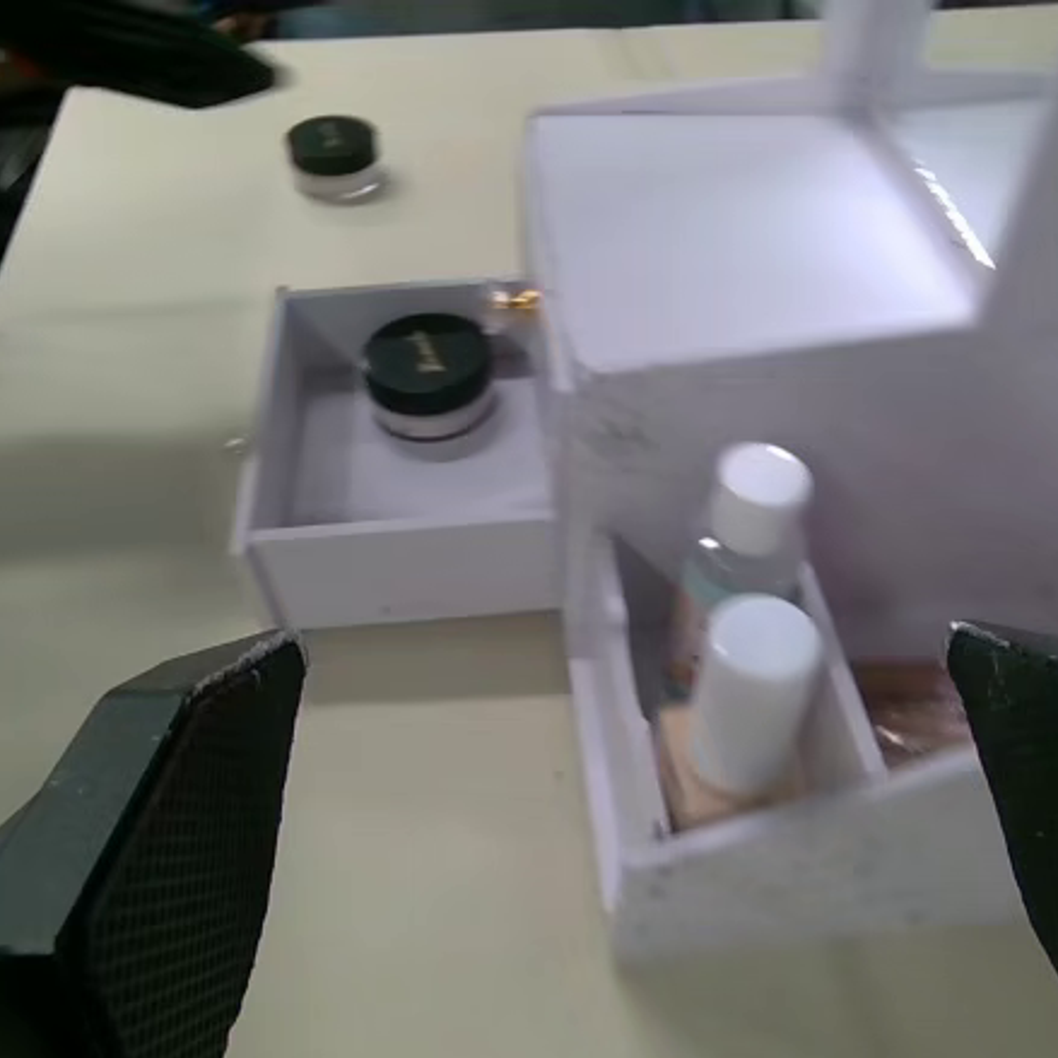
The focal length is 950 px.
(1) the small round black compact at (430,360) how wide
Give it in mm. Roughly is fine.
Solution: 49 millimeters
